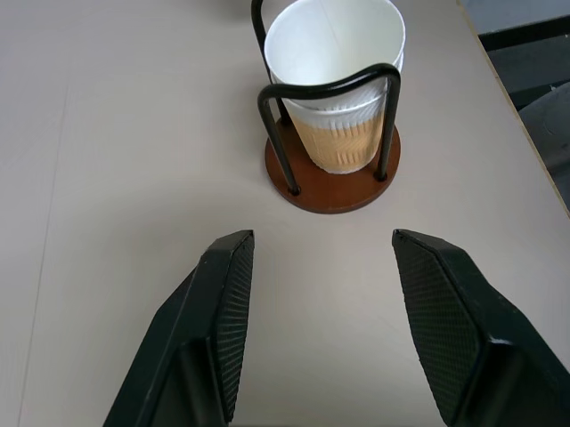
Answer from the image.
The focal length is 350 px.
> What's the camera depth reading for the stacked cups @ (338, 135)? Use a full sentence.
Measured from the camera, the stacked cups @ (338, 135) is 7.9 inches away.
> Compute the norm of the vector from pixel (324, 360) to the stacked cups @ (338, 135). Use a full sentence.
The actual distance between pixel (324, 360) and the stacked cups @ (338, 135) is close to 5.4 inches.
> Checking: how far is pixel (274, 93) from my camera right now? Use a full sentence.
Looking through the camera, pixel (274, 93) is about 6.3 inches away.
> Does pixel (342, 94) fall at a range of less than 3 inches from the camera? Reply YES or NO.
NO
